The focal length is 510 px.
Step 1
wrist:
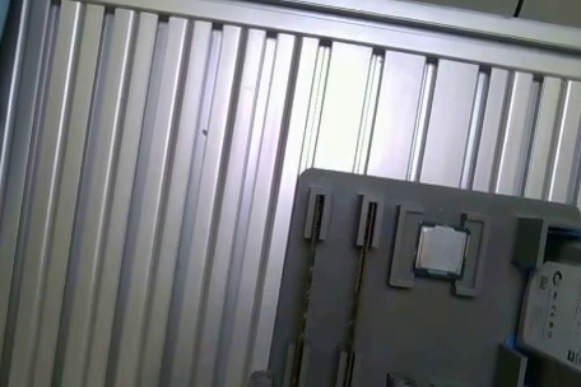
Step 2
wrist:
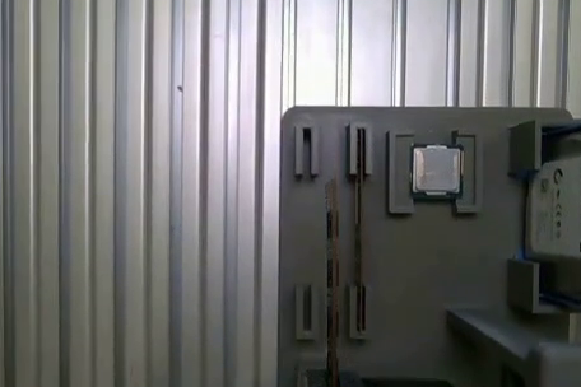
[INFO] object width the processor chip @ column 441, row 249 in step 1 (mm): 34
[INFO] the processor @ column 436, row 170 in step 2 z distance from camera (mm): 342
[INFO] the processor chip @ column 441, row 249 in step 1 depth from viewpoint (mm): 351
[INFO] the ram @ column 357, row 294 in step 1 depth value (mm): 360
